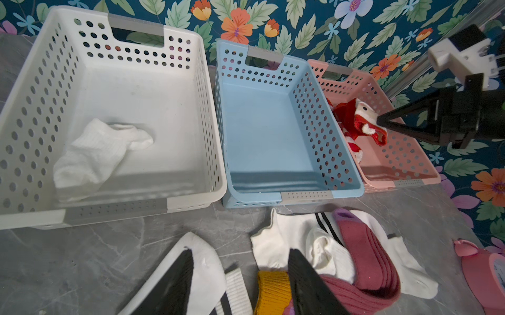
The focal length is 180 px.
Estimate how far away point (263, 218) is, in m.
0.287
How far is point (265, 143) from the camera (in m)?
0.358
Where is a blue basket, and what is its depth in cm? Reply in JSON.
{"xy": [290, 163], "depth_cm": 35.3}
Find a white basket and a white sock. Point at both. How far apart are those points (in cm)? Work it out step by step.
White basket: pixel (88, 75), depth: about 30.4 cm
White sock: pixel (88, 162), depth: about 21.0 cm
Offset across the image: about 16.1 cm
Depth offset = 30.4 - 21.0 = 9.4 cm
Distance = sqrt(offset across the image^2 + depth offset^2) = sqrt(16.1^2 + 9.4^2) = 18.6 cm
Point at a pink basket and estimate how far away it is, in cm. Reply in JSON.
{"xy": [395, 165], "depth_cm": 40.6}
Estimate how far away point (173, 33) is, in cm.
30.7
